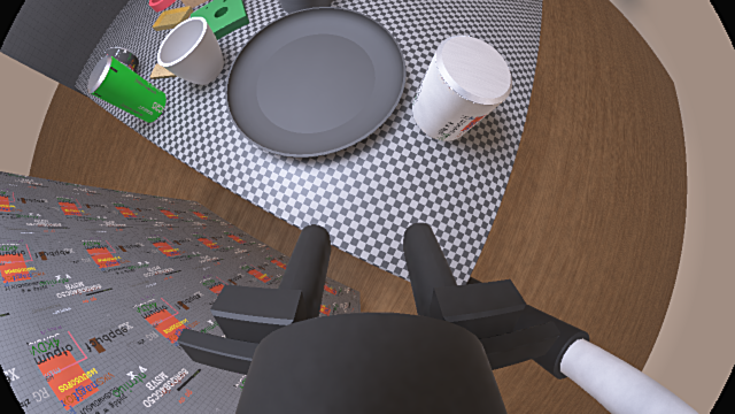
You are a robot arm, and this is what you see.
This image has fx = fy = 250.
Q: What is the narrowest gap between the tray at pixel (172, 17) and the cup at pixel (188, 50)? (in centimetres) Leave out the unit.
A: 13.2
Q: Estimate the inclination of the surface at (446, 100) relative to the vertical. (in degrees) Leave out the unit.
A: 0
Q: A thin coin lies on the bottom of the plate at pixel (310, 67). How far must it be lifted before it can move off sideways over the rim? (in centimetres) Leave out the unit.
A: 2.3
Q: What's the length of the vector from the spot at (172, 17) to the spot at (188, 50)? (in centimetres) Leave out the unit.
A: 19.5
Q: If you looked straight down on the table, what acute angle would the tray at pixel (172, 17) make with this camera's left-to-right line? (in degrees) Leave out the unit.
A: 15
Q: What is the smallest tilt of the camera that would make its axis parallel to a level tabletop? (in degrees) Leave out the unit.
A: 86
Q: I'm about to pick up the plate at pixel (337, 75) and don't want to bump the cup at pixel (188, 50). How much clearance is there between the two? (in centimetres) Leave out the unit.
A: 2.8
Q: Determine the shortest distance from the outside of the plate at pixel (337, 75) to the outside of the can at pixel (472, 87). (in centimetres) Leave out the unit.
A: 1.6
